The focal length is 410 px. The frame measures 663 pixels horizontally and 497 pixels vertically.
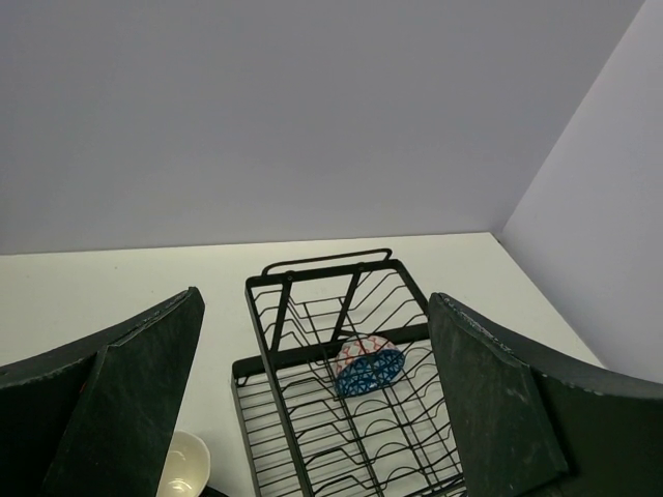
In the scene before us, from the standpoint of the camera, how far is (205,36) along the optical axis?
22.53 inches

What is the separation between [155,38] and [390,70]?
37.1 cm

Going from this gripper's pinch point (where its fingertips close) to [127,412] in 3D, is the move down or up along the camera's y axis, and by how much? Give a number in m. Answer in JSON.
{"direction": "down", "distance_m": 0.021}

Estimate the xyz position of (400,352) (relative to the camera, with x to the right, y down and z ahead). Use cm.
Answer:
(10.5, 15.1, 60.4)

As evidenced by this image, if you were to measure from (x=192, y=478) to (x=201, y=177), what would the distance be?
0.48m

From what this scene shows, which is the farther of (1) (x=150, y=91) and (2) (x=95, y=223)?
(2) (x=95, y=223)

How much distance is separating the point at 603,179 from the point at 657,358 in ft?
1.21

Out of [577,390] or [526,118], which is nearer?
[577,390]

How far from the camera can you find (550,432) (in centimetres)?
6.6

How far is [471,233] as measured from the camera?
106.5cm

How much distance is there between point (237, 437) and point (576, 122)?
92.8 centimetres

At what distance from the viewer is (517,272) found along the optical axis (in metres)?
0.98

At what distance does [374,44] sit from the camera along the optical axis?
25.68 inches

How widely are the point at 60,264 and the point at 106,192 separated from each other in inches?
6.48

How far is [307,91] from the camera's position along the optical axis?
67.3 centimetres

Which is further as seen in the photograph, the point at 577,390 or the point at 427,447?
the point at 427,447

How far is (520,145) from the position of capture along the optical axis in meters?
0.91

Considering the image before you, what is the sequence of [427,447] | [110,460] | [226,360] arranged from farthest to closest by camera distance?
1. [226,360]
2. [427,447]
3. [110,460]

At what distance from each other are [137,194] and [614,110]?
0.94 m

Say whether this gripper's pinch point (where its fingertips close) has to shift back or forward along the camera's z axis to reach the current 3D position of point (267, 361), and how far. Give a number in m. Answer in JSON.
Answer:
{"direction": "forward", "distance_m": 0.244}

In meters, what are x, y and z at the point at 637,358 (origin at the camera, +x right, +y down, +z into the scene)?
(0.613, 0.215, 0.799)

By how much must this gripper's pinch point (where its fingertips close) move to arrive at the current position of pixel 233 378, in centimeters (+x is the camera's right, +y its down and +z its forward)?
(-13.1, 16.4, 42.6)

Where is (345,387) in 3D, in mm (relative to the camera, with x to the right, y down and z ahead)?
(23, 204, 604)

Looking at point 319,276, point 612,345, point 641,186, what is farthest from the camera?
point 612,345

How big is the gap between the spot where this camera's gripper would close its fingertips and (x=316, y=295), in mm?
651

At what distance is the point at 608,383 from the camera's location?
66 millimetres

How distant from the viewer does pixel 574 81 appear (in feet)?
2.71
